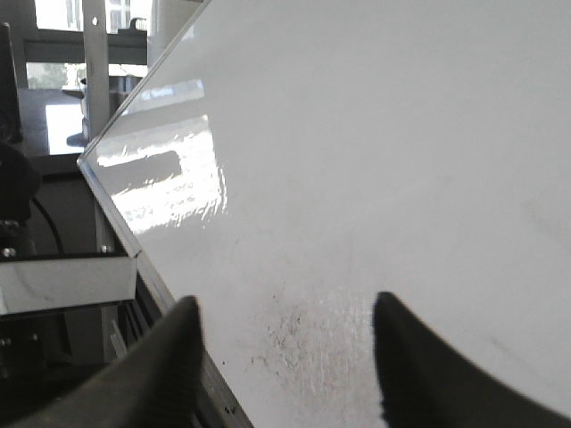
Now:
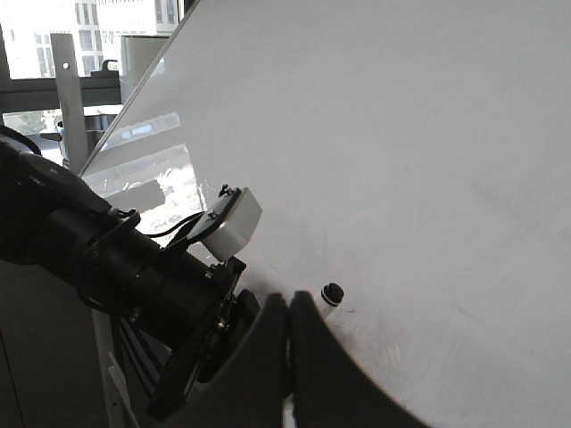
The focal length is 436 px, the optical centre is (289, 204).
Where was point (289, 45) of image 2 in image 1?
[331, 22]
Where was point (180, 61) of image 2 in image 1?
[212, 27]
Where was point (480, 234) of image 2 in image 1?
[527, 258]
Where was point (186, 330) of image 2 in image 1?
moved
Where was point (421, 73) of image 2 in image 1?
[477, 70]
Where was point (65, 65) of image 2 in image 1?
[94, 20]
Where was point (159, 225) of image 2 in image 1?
[173, 196]
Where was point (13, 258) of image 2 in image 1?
moved
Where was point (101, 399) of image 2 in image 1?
[99, 360]
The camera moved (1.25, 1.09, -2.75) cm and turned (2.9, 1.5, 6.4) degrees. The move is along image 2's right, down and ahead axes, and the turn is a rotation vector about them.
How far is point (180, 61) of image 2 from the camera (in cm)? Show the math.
In image 1: (212, 27)
Lens distortion: small
Without the rotation = (212, 27) rotated by (-2.9, -1.5, -6.4) degrees = (184, 61)
Parallax in x = 184 − 180 = 4 px, too small to triangulate
Estimated depth ≈ 79.5 cm
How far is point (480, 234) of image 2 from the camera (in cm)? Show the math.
In image 1: (527, 258)
Lens distortion: small
Without the rotation = (527, 258) rotated by (-2.9, -1.5, -6.4) degrees = (519, 253)
Parallax in x = 519 − 480 = 39 px
Pixels from centre = 519 − 289 = 230 px
Depth = (focal length × move right − pixels from centre × move ahead) / parallax = (436 × 1.25 − 230 × (-2.75)) / 39 = (545 − (-632.5)) / 39 = 1177.5 / 39 = 30.2 cm
